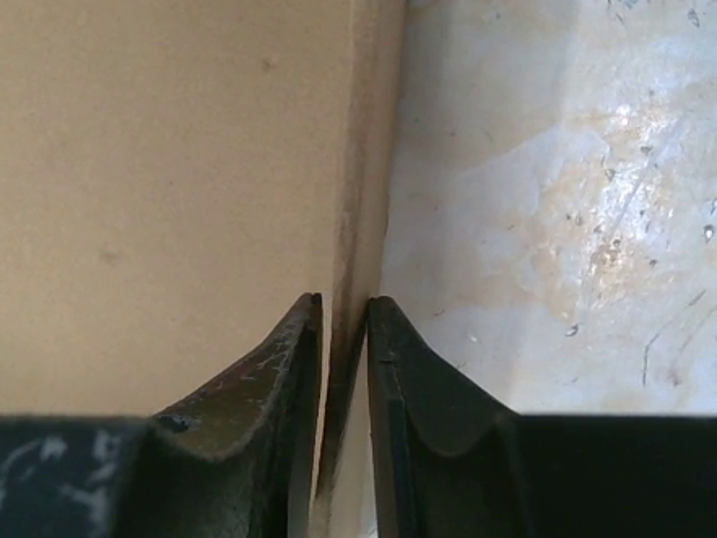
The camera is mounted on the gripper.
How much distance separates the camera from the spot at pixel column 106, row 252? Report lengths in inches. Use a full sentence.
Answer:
The camera is separated from the spot at pixel column 106, row 252 by 6.9 in.
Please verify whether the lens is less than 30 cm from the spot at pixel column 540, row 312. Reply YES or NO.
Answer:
YES
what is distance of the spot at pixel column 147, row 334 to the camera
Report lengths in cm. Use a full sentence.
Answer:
Relative to the camera, the spot at pixel column 147, row 334 sits at a depth of 18.3 cm.
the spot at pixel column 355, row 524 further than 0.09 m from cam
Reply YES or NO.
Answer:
YES
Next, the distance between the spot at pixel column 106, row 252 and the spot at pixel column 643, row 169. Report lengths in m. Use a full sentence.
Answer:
Measured point to point, the spot at pixel column 106, row 252 and the spot at pixel column 643, row 169 are 0.143 m apart.
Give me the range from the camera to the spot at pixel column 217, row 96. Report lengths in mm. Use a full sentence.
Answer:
The z-distance from the camera to the spot at pixel column 217, row 96 is 157 mm.
